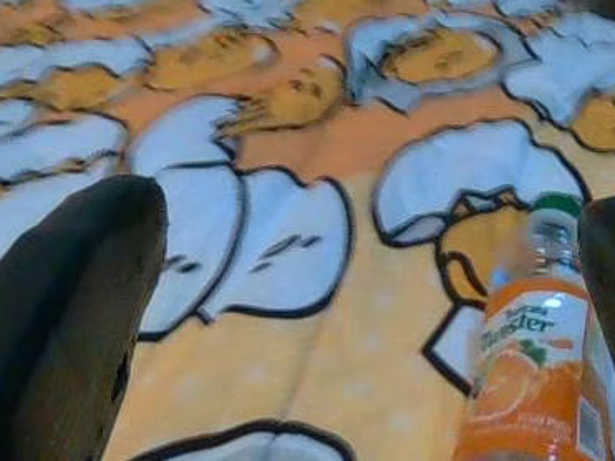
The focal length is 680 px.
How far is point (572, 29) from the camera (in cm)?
59.6
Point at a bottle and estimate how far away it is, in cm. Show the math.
Location: (541, 403)
Edge pixels: (471, 389), (601, 376)
Size in pixels = sqrt((601 - 471)**2 + (389 - 376)**2) = 131 px
True size ~ 4.8 cm
Distance = focal length * true size / size in pixels = 680 * 4.8 / 131 = 24.9 cm
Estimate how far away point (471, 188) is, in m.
0.398
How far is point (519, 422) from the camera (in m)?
0.229
